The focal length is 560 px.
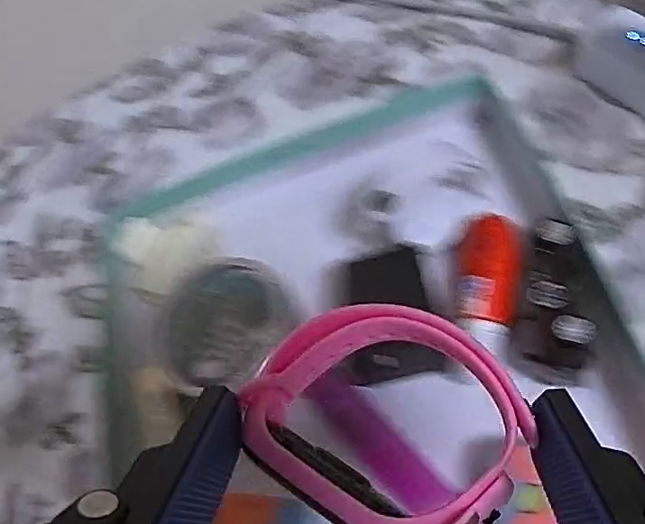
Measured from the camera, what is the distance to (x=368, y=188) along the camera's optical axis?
0.30 metres

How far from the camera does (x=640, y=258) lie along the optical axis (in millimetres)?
229

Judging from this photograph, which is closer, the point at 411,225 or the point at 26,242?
the point at 411,225

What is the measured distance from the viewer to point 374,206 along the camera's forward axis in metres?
0.29

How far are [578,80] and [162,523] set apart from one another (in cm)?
31.8

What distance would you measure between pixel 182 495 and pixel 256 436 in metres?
0.03

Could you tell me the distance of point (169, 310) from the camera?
0.26m

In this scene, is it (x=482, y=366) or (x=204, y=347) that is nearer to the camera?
(x=482, y=366)

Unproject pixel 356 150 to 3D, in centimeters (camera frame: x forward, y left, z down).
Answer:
(30.7, -1.9, -6.3)

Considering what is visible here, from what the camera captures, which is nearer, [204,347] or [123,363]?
[204,347]

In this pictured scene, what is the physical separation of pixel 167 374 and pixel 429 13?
301 mm

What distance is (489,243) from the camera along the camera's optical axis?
9.17 inches

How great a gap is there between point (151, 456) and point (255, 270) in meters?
0.16

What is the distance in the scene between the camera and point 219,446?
107mm

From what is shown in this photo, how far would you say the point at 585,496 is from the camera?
8.1 cm

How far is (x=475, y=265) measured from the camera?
231 mm

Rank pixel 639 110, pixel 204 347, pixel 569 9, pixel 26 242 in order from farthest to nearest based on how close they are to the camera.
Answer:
1. pixel 26 242
2. pixel 569 9
3. pixel 639 110
4. pixel 204 347

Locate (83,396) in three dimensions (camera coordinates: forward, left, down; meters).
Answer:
(0.292, 0.138, 0.077)

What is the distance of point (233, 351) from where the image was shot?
24.0 cm

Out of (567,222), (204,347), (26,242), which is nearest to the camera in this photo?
(567,222)

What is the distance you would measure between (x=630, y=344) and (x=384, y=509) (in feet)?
0.45

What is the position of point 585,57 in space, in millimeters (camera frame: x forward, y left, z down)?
(284, -153, -121)

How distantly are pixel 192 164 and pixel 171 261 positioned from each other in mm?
104
